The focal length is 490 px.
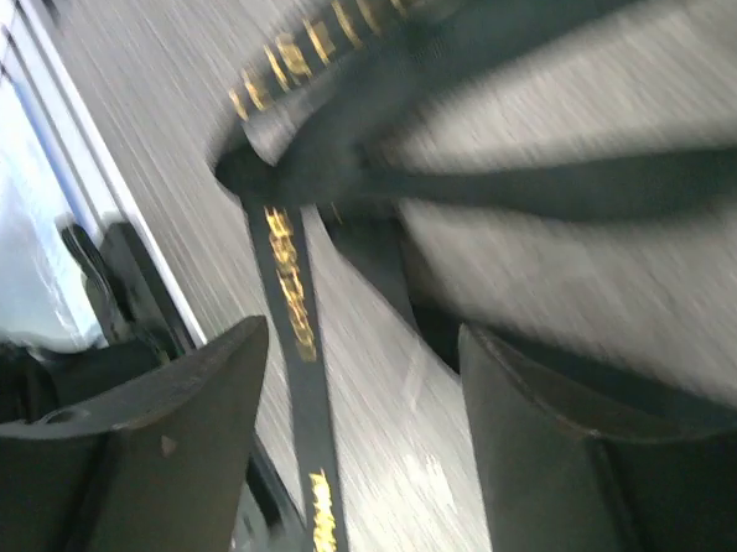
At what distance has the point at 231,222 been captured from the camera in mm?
220

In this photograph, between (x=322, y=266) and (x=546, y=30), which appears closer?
(x=546, y=30)

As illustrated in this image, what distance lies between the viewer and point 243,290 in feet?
0.723

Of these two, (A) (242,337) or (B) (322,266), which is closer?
(A) (242,337)

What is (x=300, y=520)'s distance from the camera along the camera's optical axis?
217 millimetres

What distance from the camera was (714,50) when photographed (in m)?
0.104

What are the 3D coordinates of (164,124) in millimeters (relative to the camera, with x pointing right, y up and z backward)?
(-104, 77, -246)

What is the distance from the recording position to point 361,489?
0.189 m

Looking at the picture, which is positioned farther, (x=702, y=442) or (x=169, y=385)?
(x=169, y=385)

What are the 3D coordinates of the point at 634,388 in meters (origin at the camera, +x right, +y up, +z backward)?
(0.068, -0.028, -0.122)

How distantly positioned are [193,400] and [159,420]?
1.4 cm

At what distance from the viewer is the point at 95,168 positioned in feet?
0.984

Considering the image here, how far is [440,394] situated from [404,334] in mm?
23

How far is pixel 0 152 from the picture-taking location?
1.332 ft

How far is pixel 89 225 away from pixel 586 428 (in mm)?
330

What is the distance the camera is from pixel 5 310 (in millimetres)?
449

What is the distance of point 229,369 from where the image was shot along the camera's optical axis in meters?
0.113

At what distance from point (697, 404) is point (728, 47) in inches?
3.16

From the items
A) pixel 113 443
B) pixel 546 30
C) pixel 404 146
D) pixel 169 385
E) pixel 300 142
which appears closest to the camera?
pixel 113 443

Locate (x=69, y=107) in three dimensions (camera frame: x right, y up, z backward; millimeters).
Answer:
(-195, 110, -313)

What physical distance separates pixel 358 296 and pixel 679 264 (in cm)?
10.1

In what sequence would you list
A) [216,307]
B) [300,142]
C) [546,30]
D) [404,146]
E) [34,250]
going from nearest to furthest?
[546,30]
[404,146]
[300,142]
[216,307]
[34,250]

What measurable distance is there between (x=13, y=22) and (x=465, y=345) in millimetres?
412
